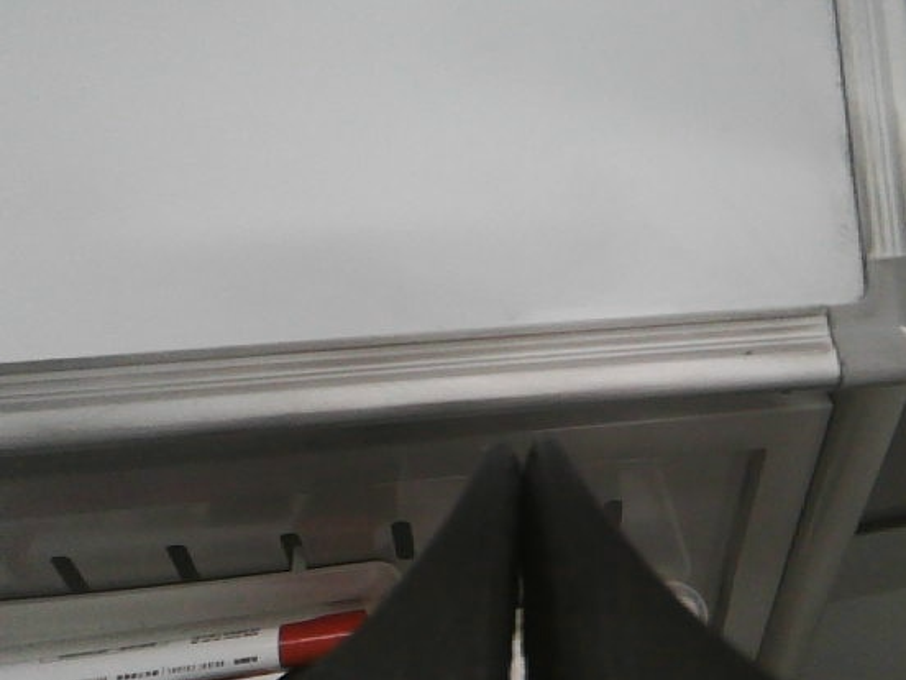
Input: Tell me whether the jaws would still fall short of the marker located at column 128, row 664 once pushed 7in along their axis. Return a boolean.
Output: false
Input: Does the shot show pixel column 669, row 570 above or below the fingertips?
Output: below
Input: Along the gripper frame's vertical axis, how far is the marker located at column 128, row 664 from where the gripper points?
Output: down: 6.2in
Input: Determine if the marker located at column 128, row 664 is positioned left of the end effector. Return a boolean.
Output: true
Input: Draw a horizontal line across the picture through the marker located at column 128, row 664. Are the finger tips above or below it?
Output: above
